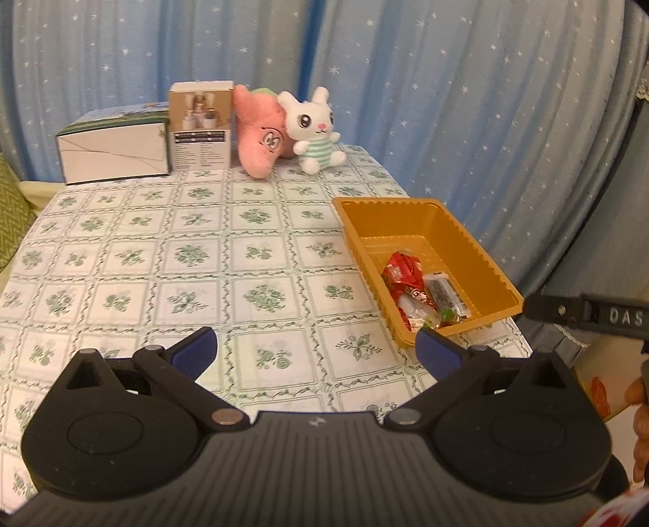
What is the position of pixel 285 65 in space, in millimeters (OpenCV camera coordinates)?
(-79, -490, 668)

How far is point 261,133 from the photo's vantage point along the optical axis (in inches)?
23.60

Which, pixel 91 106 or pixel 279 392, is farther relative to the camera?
pixel 91 106

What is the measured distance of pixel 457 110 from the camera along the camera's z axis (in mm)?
785

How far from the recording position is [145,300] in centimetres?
34.3

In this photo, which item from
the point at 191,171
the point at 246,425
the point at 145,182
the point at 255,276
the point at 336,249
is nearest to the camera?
the point at 246,425

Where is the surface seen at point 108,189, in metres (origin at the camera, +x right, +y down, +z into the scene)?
(-0.430, -0.138, 0.510)

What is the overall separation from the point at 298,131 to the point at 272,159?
0.080m

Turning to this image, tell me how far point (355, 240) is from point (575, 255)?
113.1 centimetres

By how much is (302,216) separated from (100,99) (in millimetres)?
853

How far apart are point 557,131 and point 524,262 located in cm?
56.6

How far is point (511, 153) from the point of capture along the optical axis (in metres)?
0.875

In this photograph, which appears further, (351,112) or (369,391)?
(351,112)

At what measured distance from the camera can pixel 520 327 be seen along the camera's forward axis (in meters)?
1.143

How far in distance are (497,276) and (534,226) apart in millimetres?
849

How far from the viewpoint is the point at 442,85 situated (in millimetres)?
747

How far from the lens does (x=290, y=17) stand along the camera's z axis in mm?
576

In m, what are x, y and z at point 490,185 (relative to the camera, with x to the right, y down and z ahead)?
(0.648, -0.266, 0.975)

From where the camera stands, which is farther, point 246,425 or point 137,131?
point 137,131

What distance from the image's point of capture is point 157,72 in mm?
710

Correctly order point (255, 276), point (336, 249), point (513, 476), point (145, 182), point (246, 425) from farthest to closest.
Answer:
point (145, 182)
point (336, 249)
point (255, 276)
point (246, 425)
point (513, 476)

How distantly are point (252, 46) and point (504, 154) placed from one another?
2.937 feet

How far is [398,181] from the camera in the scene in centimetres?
97.7
